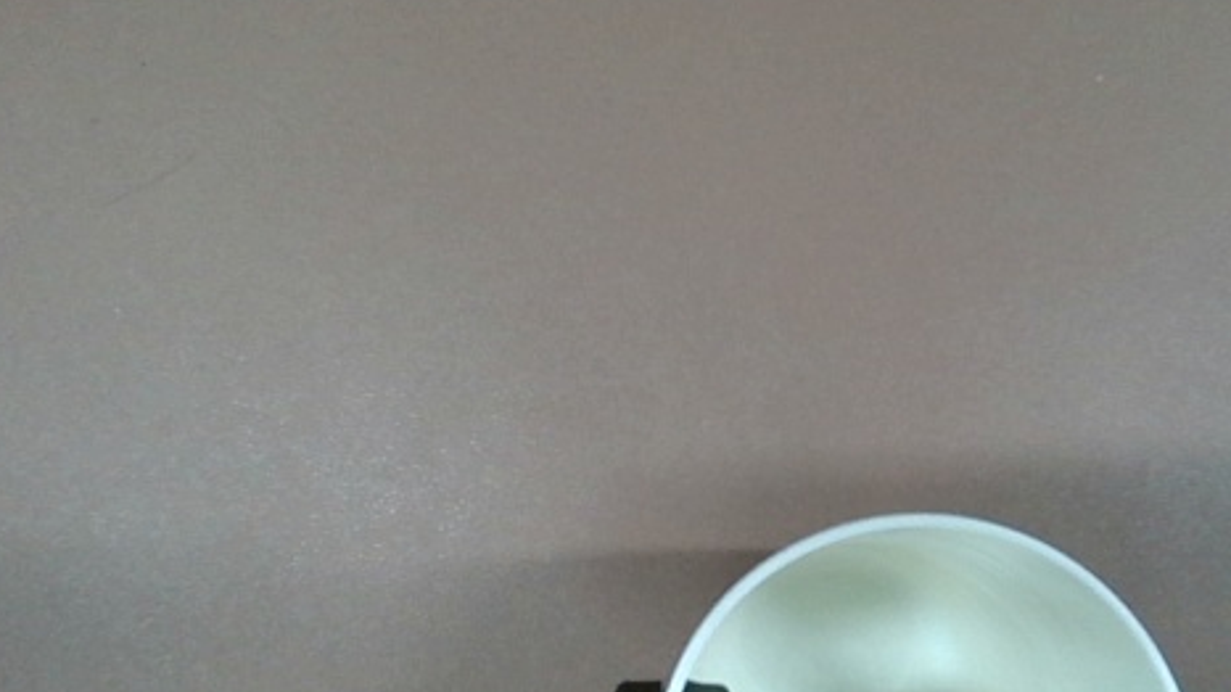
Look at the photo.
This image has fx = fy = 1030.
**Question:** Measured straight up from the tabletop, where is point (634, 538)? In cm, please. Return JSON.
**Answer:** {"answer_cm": 0.0}

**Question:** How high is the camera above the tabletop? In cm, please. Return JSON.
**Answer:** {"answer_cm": 23.4}

